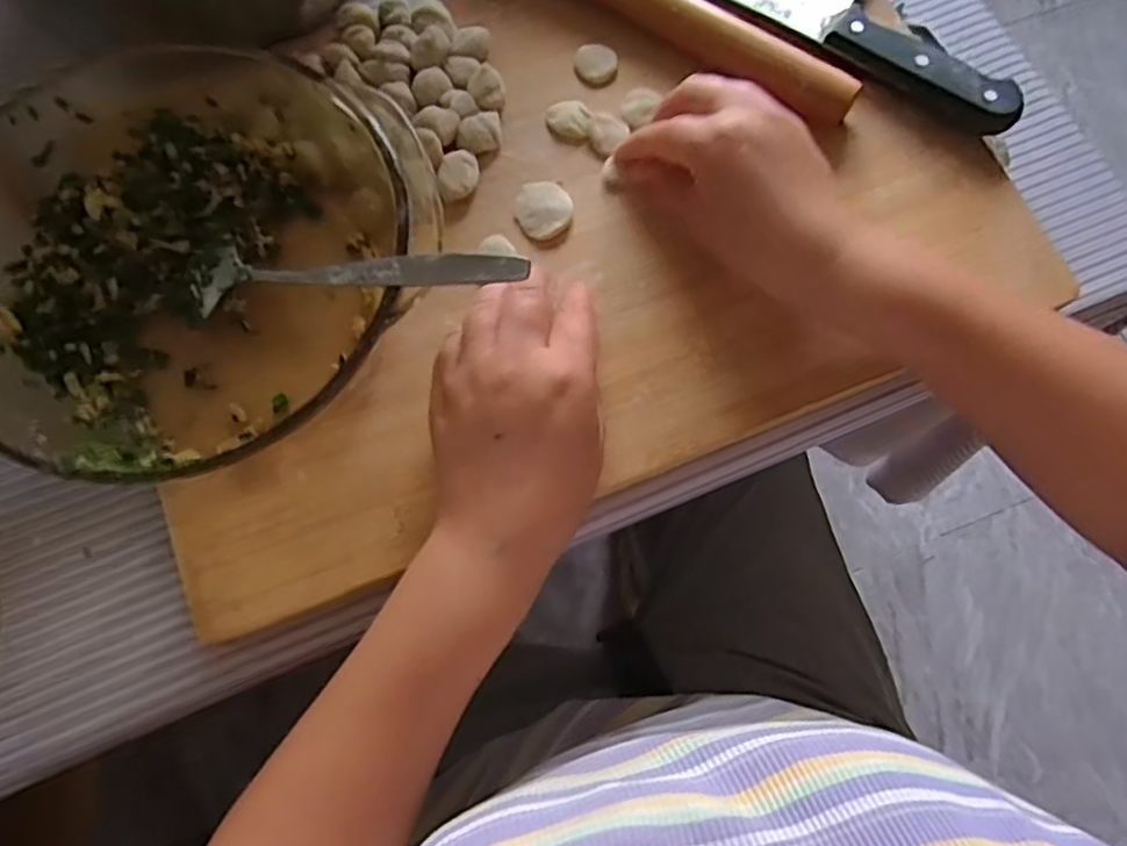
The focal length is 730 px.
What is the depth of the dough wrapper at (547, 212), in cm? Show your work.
Endpoints: (543, 180), (543, 243)
True span ≈ 3.3 cm
Apparent span = 243 - 180 = 63 px
Distance = focal length · true span / apparent span = 730 · 3.3 / 63 = 38.2 cm
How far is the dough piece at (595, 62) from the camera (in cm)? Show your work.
Endpoints: (573, 64), (618, 64)
True span ≈ 2.6 cm
Apparent span = 618 - 573 = 45 px
Distance = focal length · true span / apparent span = 730 · 2.6 / 45 = 42.2 cm
